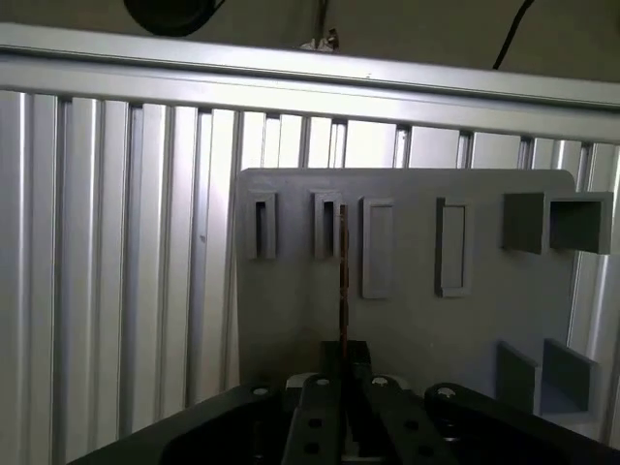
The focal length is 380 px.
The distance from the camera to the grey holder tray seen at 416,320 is 23.3cm.
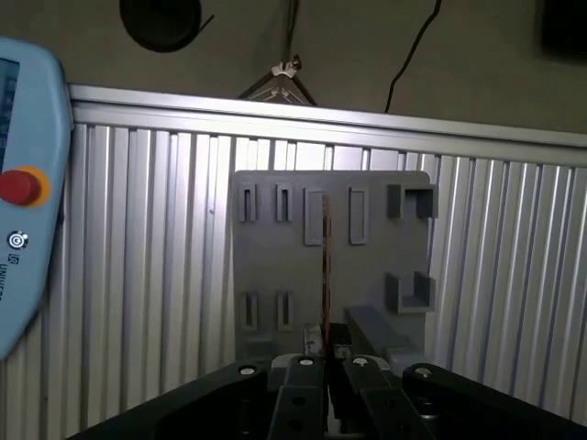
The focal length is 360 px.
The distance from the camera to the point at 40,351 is 36.7cm.
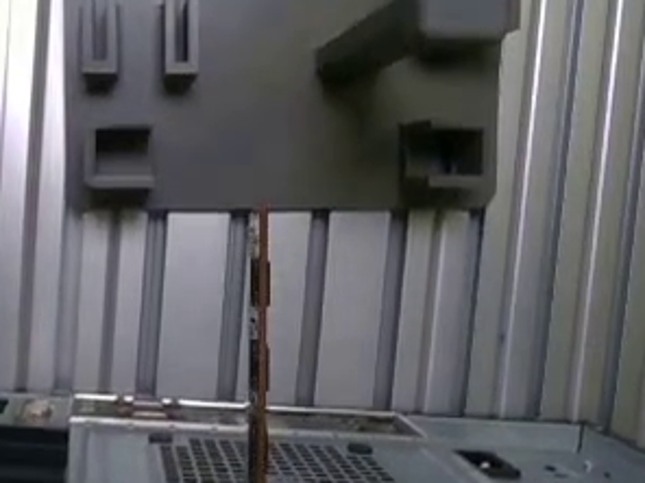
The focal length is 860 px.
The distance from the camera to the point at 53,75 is 38.4cm.
